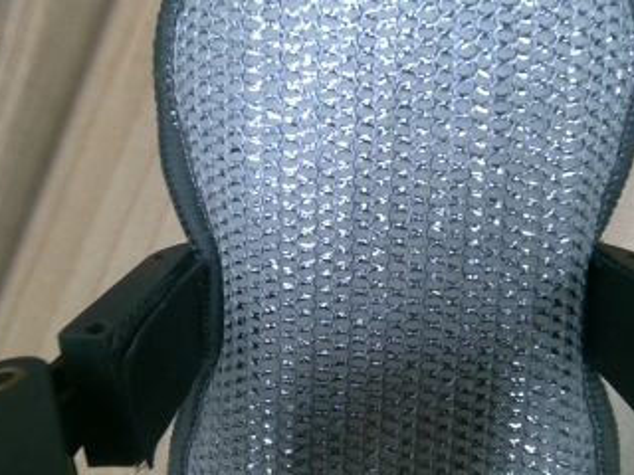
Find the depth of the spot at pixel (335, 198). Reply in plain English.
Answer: Looking through the camera, the spot at pixel (335, 198) is about 7.5 cm away.
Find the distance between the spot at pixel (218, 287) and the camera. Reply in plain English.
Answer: By my estimate, the spot at pixel (218, 287) is 8.2 cm from the camera.
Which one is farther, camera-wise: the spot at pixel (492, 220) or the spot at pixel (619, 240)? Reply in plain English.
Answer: Seen from the camera, of the spot at pixel (492, 220) and the spot at pixel (619, 240) the further one is the spot at pixel (619, 240).
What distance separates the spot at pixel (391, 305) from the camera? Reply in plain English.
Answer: The z-distance from the camera to the spot at pixel (391, 305) is 7.7 cm.
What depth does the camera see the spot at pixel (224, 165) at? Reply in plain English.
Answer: From the lens, the spot at pixel (224, 165) is about 7.7 cm away.
